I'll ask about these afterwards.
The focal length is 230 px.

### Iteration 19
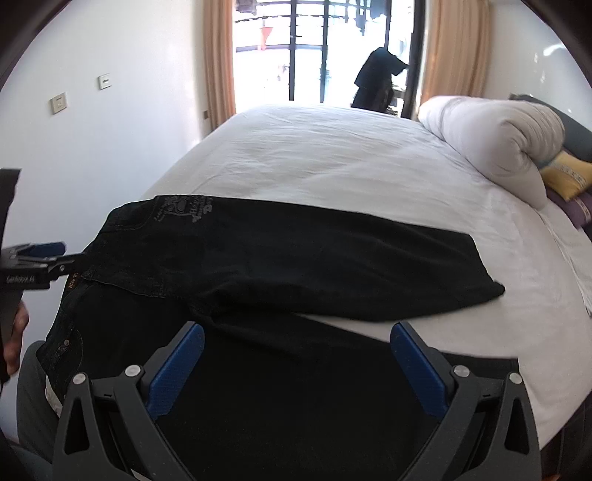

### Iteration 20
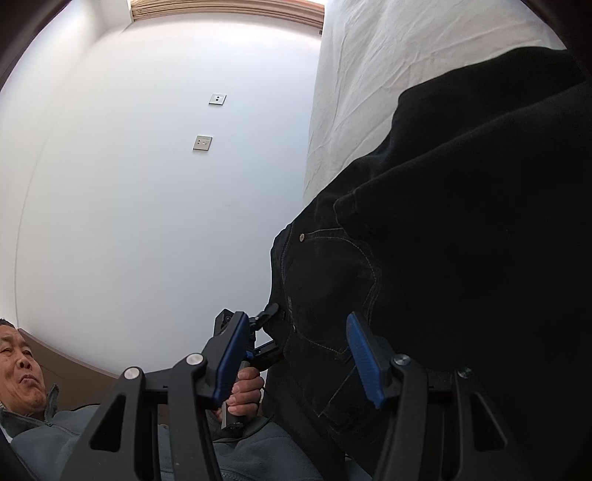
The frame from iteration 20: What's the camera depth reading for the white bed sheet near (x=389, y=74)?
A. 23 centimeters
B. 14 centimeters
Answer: B
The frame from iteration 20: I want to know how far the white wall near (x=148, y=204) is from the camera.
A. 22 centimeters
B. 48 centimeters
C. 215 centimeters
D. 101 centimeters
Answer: D
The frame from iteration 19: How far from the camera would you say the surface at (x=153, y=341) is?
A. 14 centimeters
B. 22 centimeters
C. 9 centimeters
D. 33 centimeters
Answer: B
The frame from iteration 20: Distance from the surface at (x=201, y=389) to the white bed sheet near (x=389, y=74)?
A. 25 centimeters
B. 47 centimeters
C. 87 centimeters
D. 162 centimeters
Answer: A
